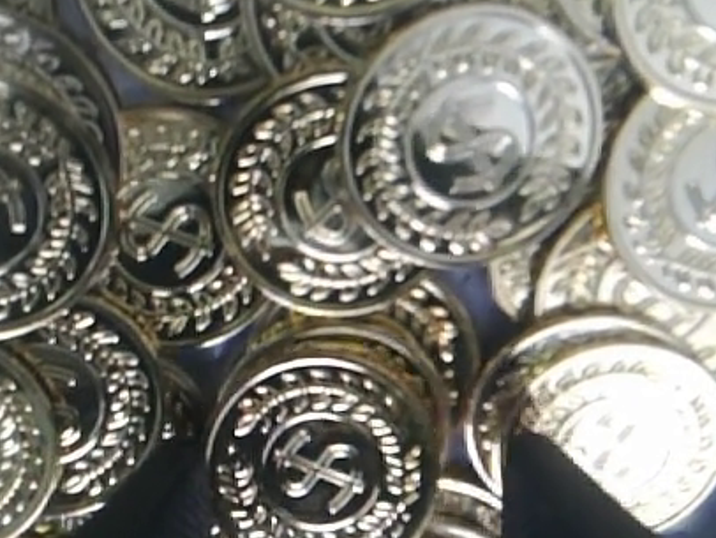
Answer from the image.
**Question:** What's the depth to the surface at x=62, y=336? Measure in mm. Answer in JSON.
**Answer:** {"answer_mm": 119}

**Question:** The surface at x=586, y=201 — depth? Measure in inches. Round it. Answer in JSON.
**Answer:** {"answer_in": 5}

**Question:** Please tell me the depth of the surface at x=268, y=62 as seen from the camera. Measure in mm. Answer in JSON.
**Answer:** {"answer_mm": 111}

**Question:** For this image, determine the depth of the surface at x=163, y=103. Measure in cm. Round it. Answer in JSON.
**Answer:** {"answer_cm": 11}

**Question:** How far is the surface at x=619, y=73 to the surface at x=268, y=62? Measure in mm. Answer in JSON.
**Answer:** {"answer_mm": 45}

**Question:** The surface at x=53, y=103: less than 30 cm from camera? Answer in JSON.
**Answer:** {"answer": true}

